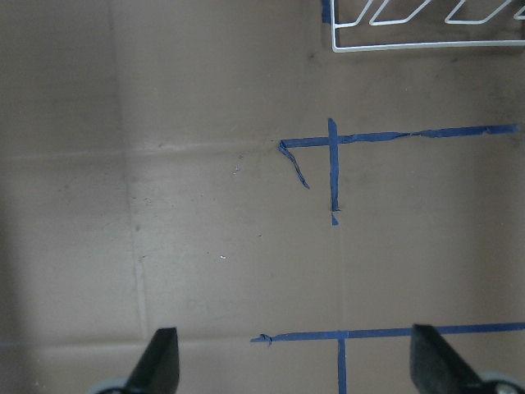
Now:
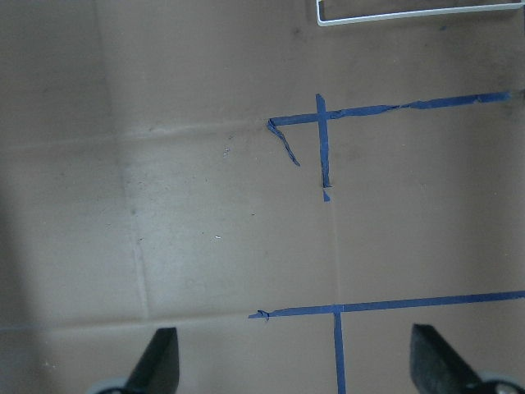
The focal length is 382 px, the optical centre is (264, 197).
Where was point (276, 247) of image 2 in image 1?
[281, 270]
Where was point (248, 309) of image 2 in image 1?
[250, 333]
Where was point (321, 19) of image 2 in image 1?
[337, 45]
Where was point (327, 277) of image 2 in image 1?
[332, 302]
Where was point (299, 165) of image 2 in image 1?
[308, 188]
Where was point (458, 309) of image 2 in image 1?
[462, 338]
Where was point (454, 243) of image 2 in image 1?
[460, 272]
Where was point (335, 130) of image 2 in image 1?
[346, 155]
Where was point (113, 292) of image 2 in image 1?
[111, 310]
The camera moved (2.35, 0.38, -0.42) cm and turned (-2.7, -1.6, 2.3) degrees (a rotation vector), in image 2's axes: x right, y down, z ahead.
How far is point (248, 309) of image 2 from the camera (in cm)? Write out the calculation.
In image 1: (250, 333)
Lens distortion: small
With the camera's turn undone = (250, 333) rotated by (2.7, 1.6, -2.3) degrees = (266, 313)
Disparity in x = 266 - 248 = 18 px
Pixels from centre = 266 - 264 = 2 px
Depth = (focal length * move right - pixels from centre * move ahead) / disparity = (382 * 2.35 - 2 * (-0.42)) / 18 = (897.7 - (-0.84)) / 18 = 898.54 / 18 = 49.9 cm
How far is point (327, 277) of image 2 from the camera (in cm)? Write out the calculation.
In image 1: (332, 302)
Lens distortion: small
With the camera's turn undone = (332, 302) rotated by (2.7, 1.6, -2.3) degrees = (346, 280)
Disparity in x = 346 - 327 = 19 px
Pixels from centre = 346 - 264 = 82 px
Depth = (focal length * move right - pixels from centre * move ahead) / disparity = (382 * 2.35 - 82 * (-0.42)) / 19 = (897.7 - (-34.44)) / 19 = 932.14 / 19 = 49.1 cm
